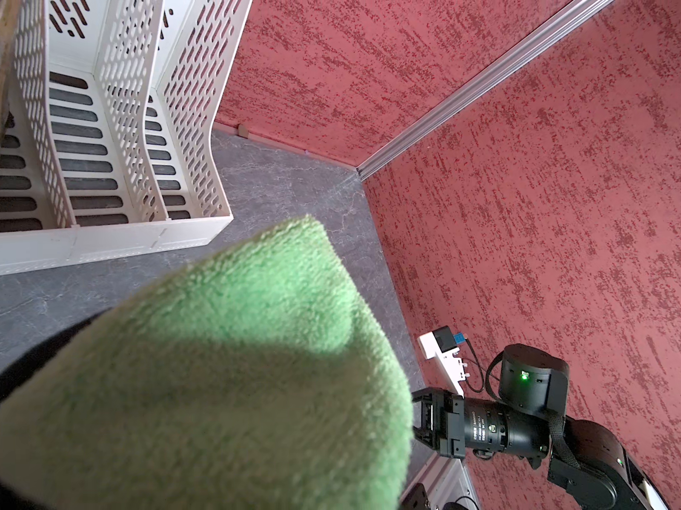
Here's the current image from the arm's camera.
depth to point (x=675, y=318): 0.510 metres
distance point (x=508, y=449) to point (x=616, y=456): 0.106 metres
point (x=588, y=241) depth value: 0.584 metres
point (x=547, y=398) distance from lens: 0.342 metres
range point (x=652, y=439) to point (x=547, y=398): 0.416 metres
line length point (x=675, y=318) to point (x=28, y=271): 0.949 metres
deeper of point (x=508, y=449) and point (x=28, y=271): point (x=508, y=449)
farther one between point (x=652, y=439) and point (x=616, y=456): point (x=652, y=439)
